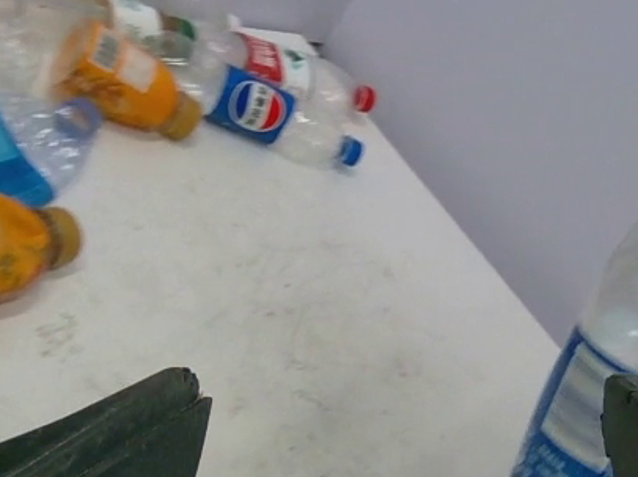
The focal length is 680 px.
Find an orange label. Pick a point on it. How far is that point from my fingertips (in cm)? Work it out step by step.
Where the fingertips would meet: at (398, 384), depth ≈ 14.9 cm
Orange label: at (109, 71), depth ≈ 54.0 cm
Ahead = object depth - fingertip depth = 54.0 - 14.9 = 39.1 cm
Right of the fingertips ≈ -24.5 cm
Down from the fingertips ≈ -20.5 cm
Total distance = √(ahead² + right² + down²) = √(39.1² + (-24.5)² + (-20.5)²) = 50.5 cm
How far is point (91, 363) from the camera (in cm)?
44.4
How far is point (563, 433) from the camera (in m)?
0.20
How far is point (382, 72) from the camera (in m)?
0.93
